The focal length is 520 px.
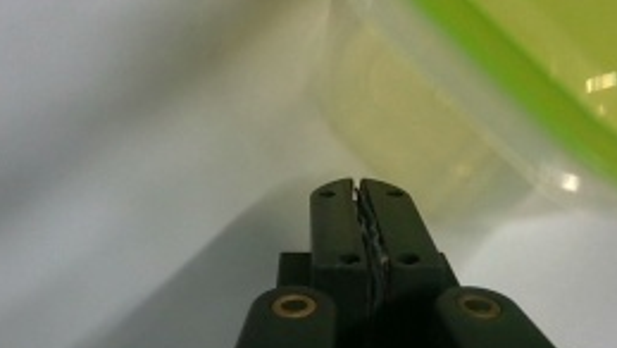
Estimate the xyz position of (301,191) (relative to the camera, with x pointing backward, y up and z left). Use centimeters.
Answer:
(-12.1, -0.4, 0.2)

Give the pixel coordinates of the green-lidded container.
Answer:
(563, 53)

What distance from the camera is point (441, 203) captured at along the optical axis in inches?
4.67

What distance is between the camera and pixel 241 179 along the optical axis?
0.387ft

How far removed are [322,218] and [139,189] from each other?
0.043m

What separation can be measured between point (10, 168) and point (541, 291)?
12.7 cm

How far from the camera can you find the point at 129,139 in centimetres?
11.4

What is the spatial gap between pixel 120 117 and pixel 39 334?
0.048 metres

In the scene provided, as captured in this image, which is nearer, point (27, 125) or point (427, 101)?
point (27, 125)

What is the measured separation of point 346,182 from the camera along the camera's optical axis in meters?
0.119

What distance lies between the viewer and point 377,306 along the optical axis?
0.255ft

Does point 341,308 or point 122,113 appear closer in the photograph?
point 341,308

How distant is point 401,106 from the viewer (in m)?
0.127

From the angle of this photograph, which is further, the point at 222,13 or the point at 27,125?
the point at 222,13

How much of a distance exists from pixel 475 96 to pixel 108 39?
0.090 meters

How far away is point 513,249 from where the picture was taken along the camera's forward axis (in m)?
0.133

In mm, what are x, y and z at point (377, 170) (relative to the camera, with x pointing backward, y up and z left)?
(-117, 1, -15)

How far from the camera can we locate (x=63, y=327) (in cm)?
9.6
